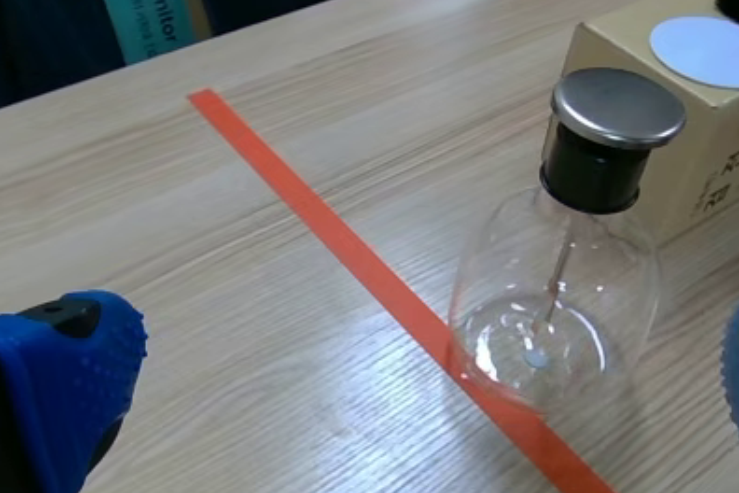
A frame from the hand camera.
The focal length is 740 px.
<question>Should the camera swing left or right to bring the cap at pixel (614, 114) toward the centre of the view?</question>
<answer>Right.</answer>
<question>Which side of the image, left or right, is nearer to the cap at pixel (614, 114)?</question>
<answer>Right.</answer>
